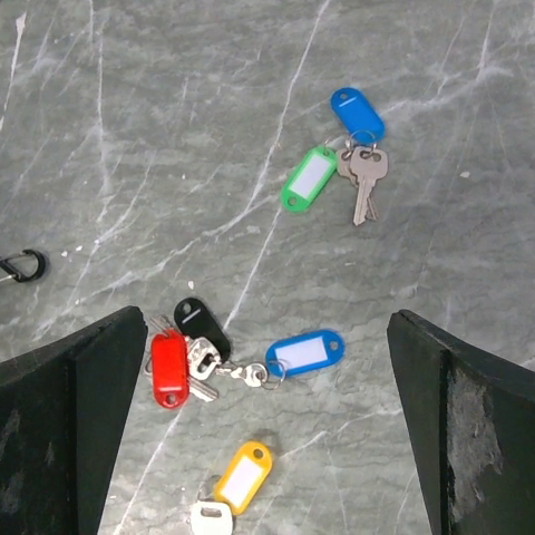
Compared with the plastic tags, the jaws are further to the left in the image.
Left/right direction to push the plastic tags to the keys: left.
